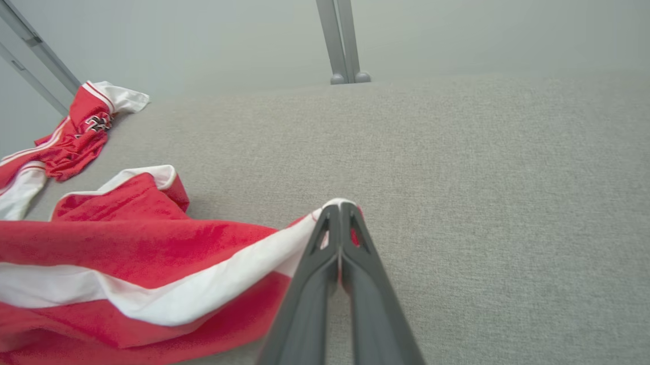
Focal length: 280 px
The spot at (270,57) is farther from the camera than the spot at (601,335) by 59.6 centimeters.
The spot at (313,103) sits 42.7 centimeters from the camera.
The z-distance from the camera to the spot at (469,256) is 22.3 centimeters.
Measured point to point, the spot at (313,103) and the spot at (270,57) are 42.5 centimeters apart.
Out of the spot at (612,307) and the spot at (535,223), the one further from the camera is the spot at (535,223).
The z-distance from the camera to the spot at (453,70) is 66.2 centimeters.
